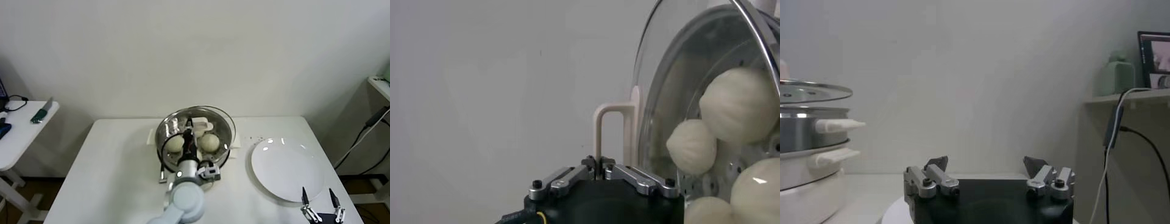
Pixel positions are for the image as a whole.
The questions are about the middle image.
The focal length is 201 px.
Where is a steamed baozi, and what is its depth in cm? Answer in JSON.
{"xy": [741, 104], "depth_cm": 18.6}
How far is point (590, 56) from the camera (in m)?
0.512
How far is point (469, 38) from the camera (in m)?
0.521
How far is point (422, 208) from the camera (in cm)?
55.9
